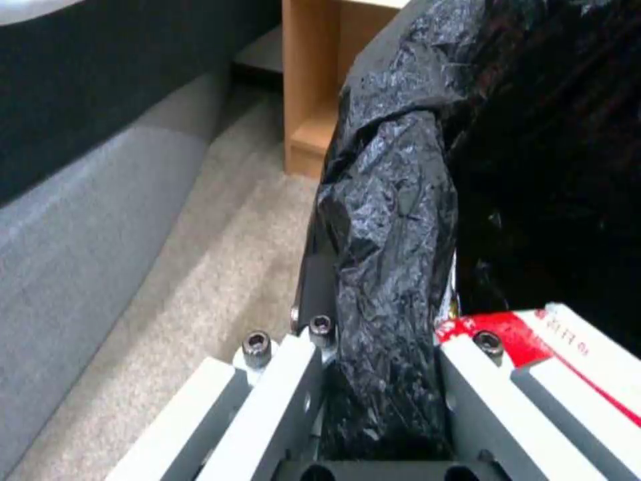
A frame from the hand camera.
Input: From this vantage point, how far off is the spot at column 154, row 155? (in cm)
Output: I'd estimate 50.9 centimeters.
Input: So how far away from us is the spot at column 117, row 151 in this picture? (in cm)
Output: Around 42.2 centimeters.
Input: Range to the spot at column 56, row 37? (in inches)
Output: It's about 11.6 inches away.
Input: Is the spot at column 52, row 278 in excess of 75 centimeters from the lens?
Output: Nope
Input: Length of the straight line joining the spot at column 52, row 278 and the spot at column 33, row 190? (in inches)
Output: The distance is about 2.9 inches.
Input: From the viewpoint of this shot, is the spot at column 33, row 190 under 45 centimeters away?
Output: Yep
